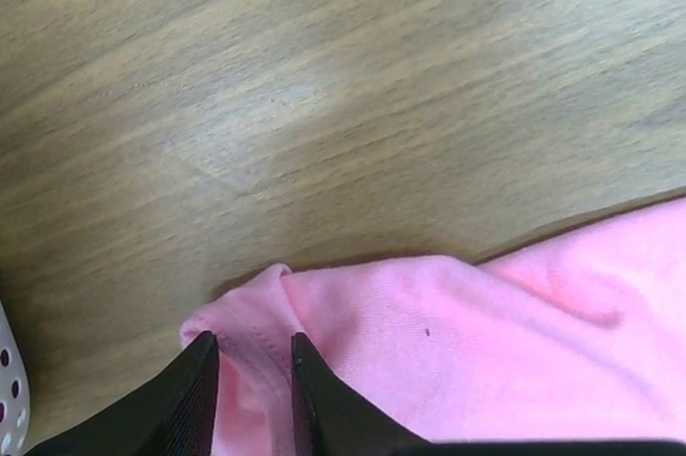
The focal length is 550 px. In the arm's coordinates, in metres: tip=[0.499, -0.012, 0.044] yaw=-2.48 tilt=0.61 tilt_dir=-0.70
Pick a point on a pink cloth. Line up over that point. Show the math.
Pink cloth: at (582, 335)
Going straight down, the gripper lands at: (262, 316)
Gap right in the picture ≈ 0.091 m
Gap up in the picture ≈ -0.002 m
Picture right, in the arm's axes = (cos(yaw), sin(yaw)) = (cos(-2.48), sin(-2.48)) = (-0.789, -0.614)
Picture up, in the arm's axes = (-sin(yaw), cos(yaw)) = (0.614, -0.789)
Move = gap right · picture right + gap up · picture up = 0.091 · (-0.789, -0.614) + (-0.002) · (0.614, -0.789) = (-0.073, -0.054) m
Goal = tip + move = (0.499, -0.012) + (-0.073, -0.054) = (0.426, -0.066) m
Distance to move = √((-0.073)² + (-0.054)²) = 0.091 m
Lined up before the move (within 0.02 m)? 0.091 ≥ 0.02, so no
